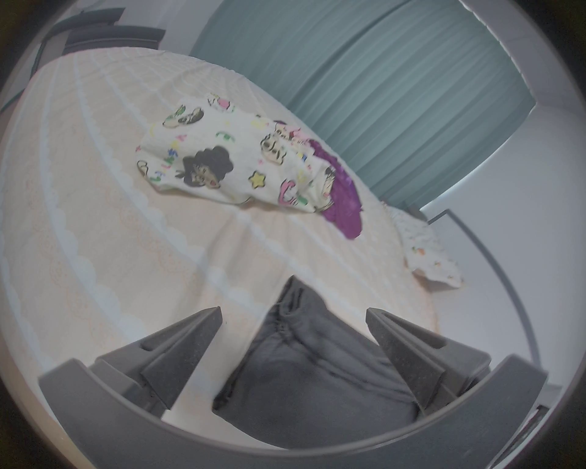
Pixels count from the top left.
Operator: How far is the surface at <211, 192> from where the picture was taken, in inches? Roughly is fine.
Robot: Approximately 7 in.
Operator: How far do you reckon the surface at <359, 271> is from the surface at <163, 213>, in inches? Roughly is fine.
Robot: Approximately 13 in.
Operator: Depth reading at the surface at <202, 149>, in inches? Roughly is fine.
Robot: Approximately 5 in.
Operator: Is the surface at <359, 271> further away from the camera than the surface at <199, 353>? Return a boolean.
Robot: True
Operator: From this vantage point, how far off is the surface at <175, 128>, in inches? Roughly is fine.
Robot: Approximately 5 in.
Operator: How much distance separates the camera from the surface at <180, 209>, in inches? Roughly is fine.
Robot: Approximately 5 in.
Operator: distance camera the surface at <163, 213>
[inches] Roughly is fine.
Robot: Approximately 5 in.
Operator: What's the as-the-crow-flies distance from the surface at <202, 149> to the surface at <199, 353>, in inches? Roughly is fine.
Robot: Approximately 7 in.
